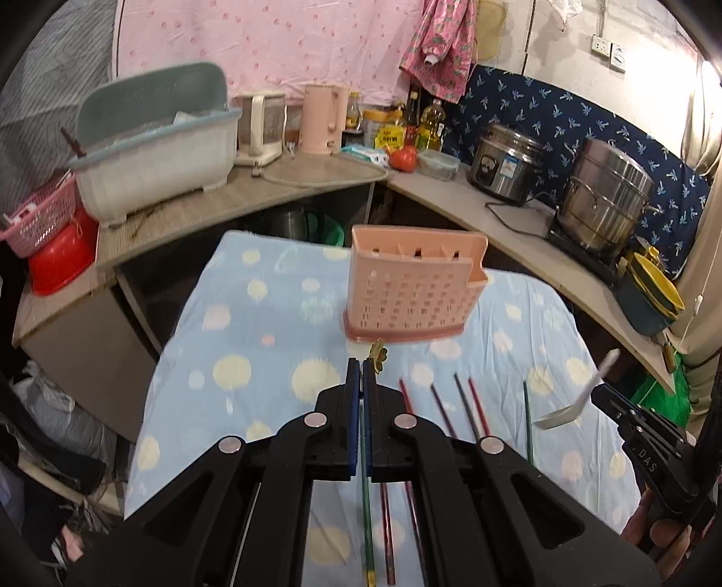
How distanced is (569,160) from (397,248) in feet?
3.394

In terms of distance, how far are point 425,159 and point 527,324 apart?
681mm

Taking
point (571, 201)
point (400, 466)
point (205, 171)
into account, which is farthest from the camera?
point (571, 201)

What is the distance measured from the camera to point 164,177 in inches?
17.30

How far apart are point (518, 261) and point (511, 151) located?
0.436m

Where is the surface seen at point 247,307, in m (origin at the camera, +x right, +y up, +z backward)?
(-0.172, -0.022, -0.397)

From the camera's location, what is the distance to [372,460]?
0.215ft

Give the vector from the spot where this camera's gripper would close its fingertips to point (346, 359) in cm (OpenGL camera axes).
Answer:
(-2.0, -5.3, -23.2)

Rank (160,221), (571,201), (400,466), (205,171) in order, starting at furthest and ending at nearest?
(571,201), (205,171), (160,221), (400,466)

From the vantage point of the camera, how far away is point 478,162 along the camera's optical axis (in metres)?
0.858

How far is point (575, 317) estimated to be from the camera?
0.599 metres

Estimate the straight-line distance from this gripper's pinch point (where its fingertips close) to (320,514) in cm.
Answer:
20.8

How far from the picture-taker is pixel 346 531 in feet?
0.659

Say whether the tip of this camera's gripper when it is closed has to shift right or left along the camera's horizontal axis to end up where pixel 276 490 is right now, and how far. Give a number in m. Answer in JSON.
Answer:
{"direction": "left", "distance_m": 0.019}

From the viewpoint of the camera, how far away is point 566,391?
344mm

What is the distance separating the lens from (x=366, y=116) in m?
0.940

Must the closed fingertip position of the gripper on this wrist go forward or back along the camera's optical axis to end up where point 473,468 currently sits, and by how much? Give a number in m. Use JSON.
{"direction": "back", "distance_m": 0.069}

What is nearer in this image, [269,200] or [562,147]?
[269,200]

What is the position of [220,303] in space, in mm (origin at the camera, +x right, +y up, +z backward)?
(-218, -16, -391)

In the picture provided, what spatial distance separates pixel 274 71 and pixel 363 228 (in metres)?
0.767

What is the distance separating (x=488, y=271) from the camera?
534 mm

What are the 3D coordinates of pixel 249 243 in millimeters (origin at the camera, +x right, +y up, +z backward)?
(-216, 97, -500)

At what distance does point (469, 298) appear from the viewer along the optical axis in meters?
0.366

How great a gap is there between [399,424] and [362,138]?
3.647 ft

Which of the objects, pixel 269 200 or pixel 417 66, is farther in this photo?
pixel 417 66

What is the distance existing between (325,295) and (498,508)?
414 mm
